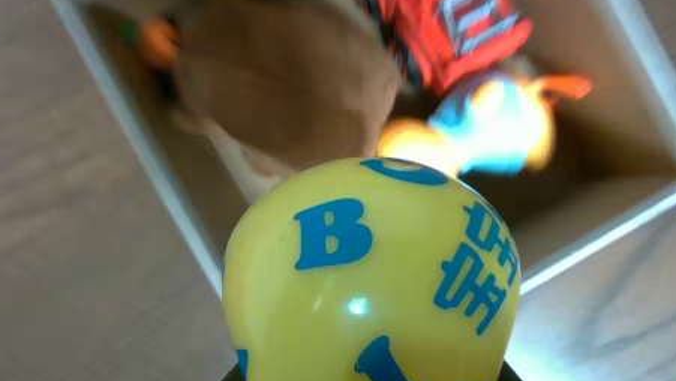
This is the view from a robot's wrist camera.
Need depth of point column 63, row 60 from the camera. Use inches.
11.1
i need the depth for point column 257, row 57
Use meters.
0.190
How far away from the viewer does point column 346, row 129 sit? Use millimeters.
208
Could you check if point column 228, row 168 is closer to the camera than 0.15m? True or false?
false
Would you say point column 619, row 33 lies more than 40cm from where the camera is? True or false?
false
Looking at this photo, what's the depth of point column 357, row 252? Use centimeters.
6.6
